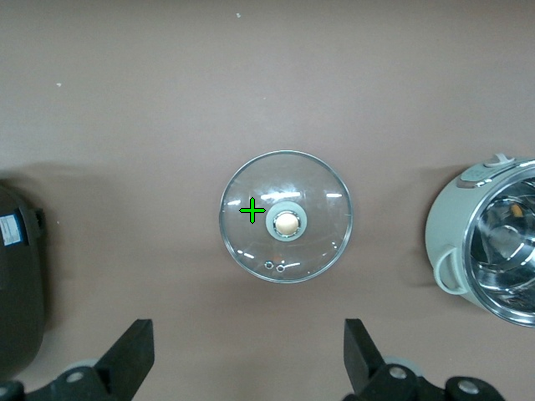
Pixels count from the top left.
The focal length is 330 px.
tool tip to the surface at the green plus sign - 425 millimetres
